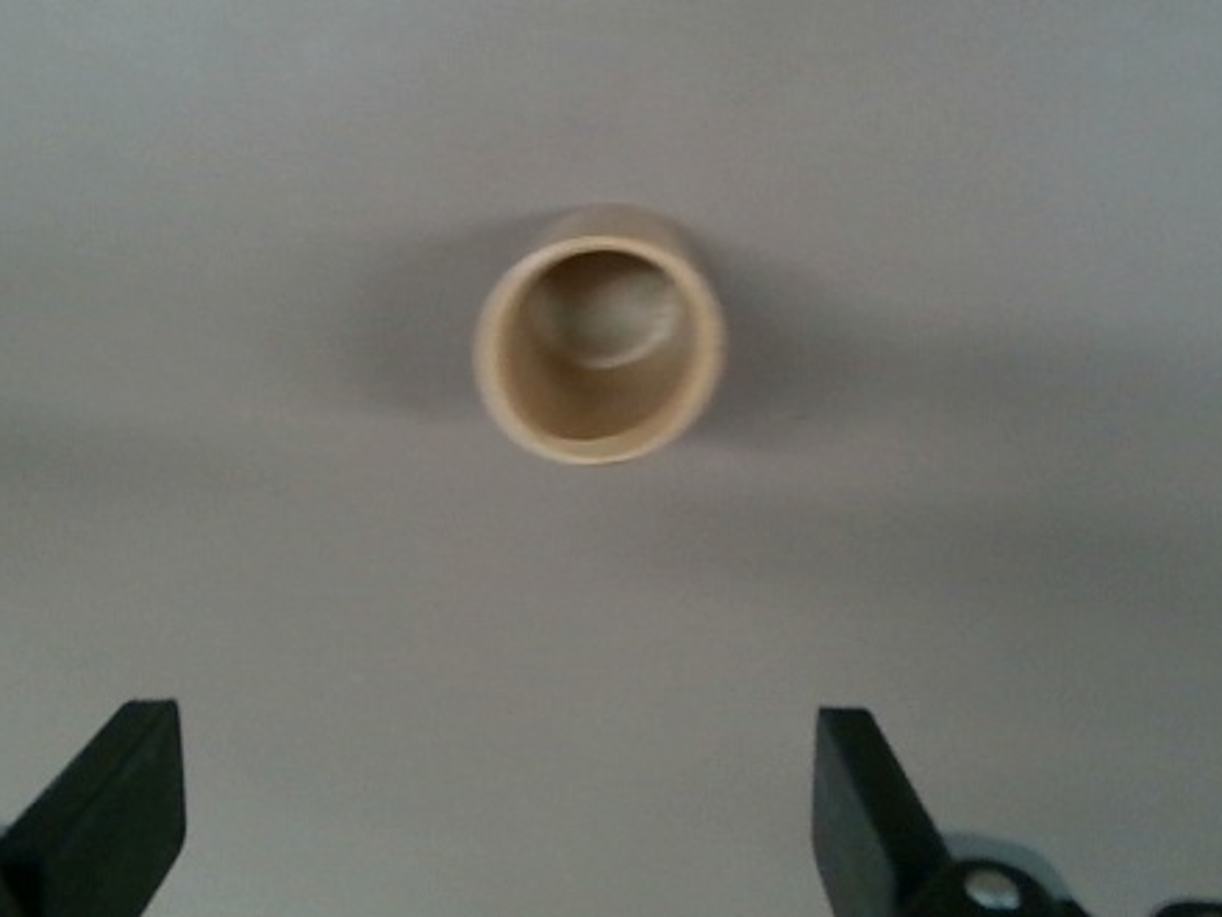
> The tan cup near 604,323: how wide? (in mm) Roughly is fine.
106 mm
